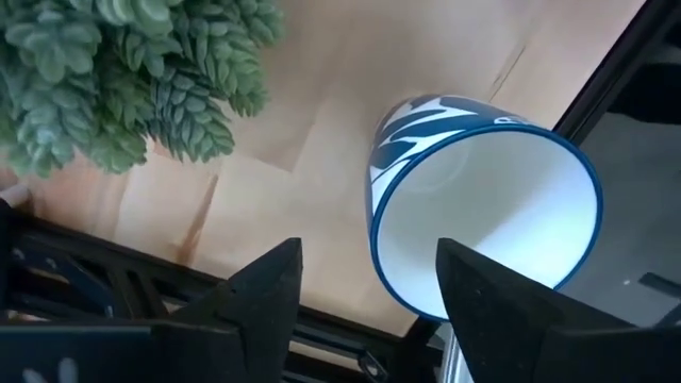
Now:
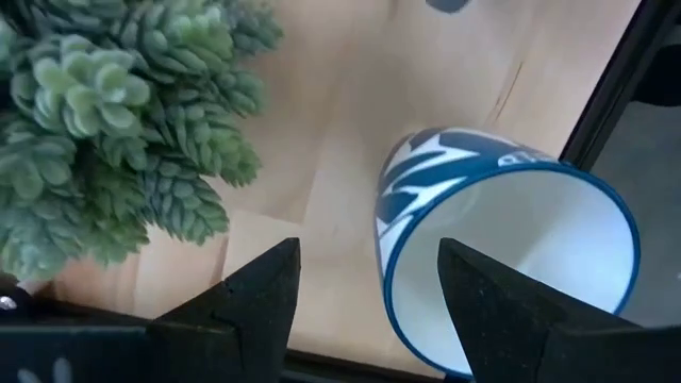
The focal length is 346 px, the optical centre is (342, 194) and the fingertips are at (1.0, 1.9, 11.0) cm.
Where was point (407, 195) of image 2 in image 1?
[405, 143]
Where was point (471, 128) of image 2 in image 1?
[471, 97]
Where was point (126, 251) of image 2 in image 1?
[130, 160]
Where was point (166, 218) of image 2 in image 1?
[175, 130]
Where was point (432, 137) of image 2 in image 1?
[433, 99]
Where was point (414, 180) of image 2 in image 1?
[414, 132]
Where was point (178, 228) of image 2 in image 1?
[186, 141]
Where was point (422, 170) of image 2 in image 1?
[423, 124]
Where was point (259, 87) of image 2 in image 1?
[279, 18]
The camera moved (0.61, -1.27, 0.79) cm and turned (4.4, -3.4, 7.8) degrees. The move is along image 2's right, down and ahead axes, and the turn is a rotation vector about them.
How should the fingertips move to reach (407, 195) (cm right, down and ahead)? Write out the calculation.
In image 1: (405, 143)
Lens distortion: small
Corrected for the turn = (405, 143) rotated by (-4.4, 3.4, -7.8) degrees = (420, 160)
Parallax in y = 160 - 195 = -35 px
Pixels from centre = 160 - 194 = -34 px
Depth = (focal length · move down - pixels from centre · move ahead) / parallax = (346 · (-1.27) - (-34) · 0.79) / (-35) = (-439.42 - (-26.86)) / (-35) = -412.56 / (-35) = 11.8 cm
Right of the camera = (x - centre x) · depth / focal length = (407 - 342) · 11.8 / 346 = 2.2 cm
Down from the camera = (y - centre y) · depth / focal length = (195 - 194) · 11.8 / 346 = 0.0 cm
Offset = (right, down, depth) - fingertips = (2.2, 0.0, 11.8) - (1.0, 1.9, 11.0) = (1.2, -1.9, 0.8) cm
Between the fingers? maybe
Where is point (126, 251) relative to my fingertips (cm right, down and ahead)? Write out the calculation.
In image 1: (130, 160)
Lens distortion: small
Corrected for the turn = (130, 160) rotated by (-4.4, 3.4, -7.8) degrees = (157, 214)
Parallax in y = 214 - 251 = -37 px
Pixels from centre = 214 - 194 = 20 px
Depth = (focal length · move down - pixels from centre · move ahead) / parallax = (346 · (-1.27) - 20 · 0.79) / (-37) = (-439.42 - 15.8) / (-37) = -455.22 / (-37) = 12.3 cm
Right of the camera = (x - centre x) · depth / focal length = (126 - 342) · 12.3 / 346 = -7.7 cm
Down from the camera = (y - centre y) · depth / focal length = (251 - 194) · 12.3 / 346 = 2.0 cm
Offset = (right, down, depth) - fingertips = (-7.7, 2.0, 12.3) - (1.0, 1.9, 11.0) = (-8.7, 0.1, 1.3) cm
Between the fingers? no
